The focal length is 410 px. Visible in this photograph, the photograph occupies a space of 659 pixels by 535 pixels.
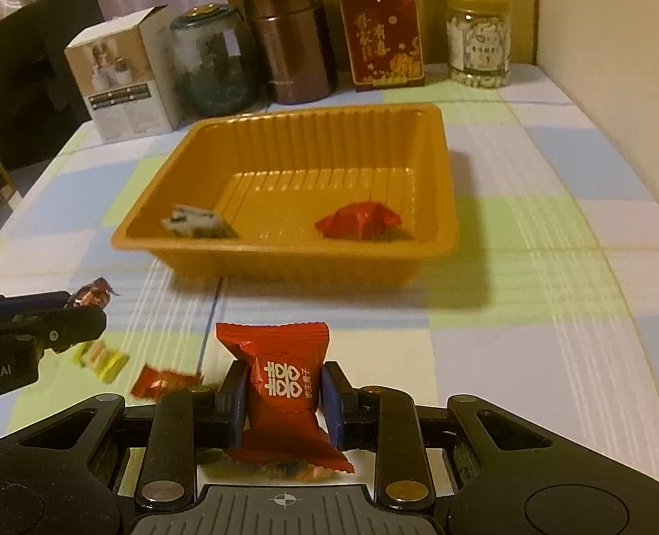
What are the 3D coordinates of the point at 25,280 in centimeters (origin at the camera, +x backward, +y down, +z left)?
(-39.2, 1.5, 35.3)

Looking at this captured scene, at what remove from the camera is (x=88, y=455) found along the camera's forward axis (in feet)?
0.192

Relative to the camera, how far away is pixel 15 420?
269mm

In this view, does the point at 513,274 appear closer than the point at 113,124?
Yes

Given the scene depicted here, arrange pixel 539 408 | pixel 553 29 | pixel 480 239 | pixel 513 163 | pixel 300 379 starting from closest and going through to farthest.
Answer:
pixel 300 379 → pixel 539 408 → pixel 480 239 → pixel 513 163 → pixel 553 29

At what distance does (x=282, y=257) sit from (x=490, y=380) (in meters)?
0.173

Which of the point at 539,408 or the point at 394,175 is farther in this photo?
the point at 394,175

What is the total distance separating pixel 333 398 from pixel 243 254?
0.199 metres

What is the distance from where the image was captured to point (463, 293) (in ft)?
1.036

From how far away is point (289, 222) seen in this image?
40.0 centimetres

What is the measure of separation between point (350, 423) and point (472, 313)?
23.4 cm

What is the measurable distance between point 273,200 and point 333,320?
16.9 centimetres

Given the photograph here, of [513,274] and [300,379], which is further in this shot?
[513,274]

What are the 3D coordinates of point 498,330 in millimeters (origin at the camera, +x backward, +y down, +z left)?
(-288, 46, -126)

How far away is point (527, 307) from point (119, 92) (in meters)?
0.593

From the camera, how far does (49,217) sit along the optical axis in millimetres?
475

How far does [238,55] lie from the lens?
537mm

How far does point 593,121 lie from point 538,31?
0.723 ft

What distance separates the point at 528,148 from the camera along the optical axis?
1.444ft

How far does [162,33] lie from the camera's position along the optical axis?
519 mm

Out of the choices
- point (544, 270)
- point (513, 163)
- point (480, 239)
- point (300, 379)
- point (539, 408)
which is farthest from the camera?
point (513, 163)

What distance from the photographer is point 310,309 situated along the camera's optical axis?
0.325 metres

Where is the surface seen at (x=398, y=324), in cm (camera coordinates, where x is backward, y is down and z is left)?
(-30.4, 4.2, -5.1)
